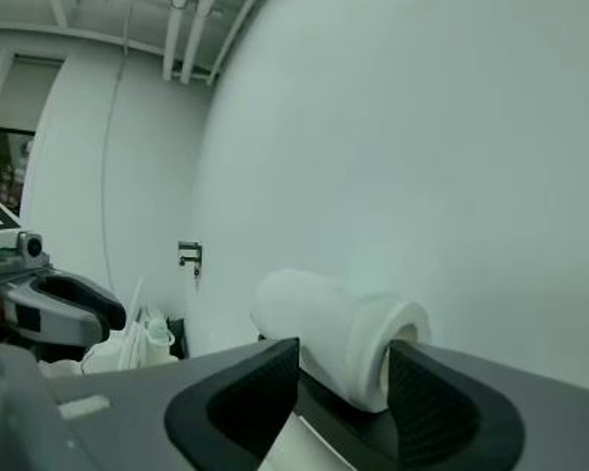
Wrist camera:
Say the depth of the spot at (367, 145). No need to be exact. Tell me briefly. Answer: Estimated at 16 cm.
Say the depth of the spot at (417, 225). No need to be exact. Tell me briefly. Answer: Estimated at 12 cm.
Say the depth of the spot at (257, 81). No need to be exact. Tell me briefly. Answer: Estimated at 52 cm.
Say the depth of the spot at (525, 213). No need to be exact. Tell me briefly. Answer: Estimated at 6 cm.
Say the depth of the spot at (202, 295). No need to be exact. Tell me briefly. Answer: Estimated at 91 cm.
